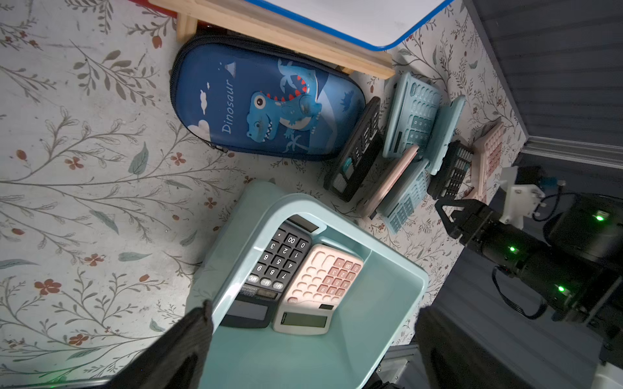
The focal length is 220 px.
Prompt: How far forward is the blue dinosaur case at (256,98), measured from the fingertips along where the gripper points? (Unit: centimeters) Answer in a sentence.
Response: Depth-wise, along the approach, the blue dinosaur case at (256,98) lies in front of the fingers by 18.8cm.

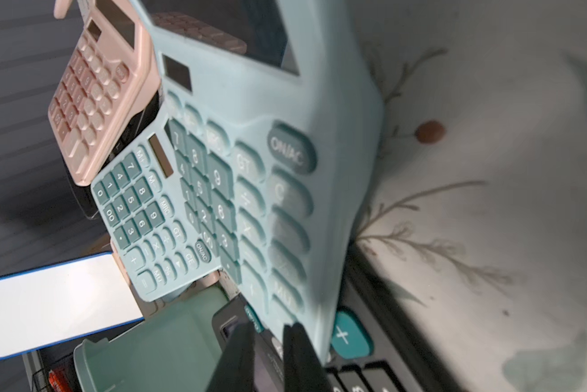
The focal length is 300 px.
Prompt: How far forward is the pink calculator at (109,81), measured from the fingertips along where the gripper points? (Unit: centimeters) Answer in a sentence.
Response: Depth-wise, along the approach, the pink calculator at (109,81) lies in front of the fingers by 18.7cm.

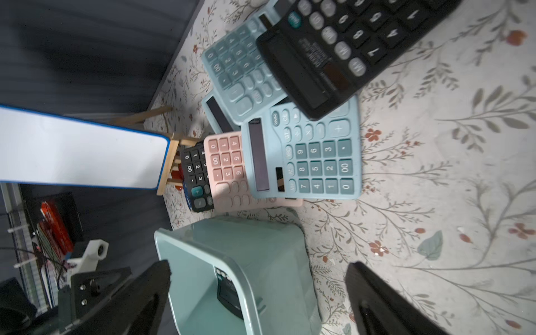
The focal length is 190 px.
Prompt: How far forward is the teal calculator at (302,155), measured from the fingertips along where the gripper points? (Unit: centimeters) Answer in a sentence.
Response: Depth-wise, along the approach, the teal calculator at (302,155) lies in front of the fingers by 16.0cm.

